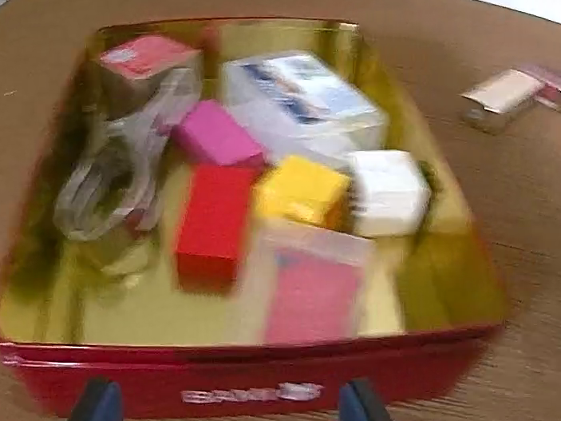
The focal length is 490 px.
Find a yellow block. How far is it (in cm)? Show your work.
Pixel: (302, 188)
Edge pixels: (257, 185), (348, 198)
Apparent size = √((348 − 257)² + (198 − 185)²) = 92 px
Actual size ≈ 3.9 cm
Distance = focal length × actual size / apparent size = 490 × 3.9 / 92 = 20.8 cm
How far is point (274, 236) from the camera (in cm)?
20.3
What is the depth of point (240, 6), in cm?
40.2
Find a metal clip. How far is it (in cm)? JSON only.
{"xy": [108, 184], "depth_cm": 23.0}
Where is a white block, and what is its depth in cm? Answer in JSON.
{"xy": [388, 192], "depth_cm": 19.6}
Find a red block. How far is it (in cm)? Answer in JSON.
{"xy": [213, 231], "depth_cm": 20.2}
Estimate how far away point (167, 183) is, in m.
0.246
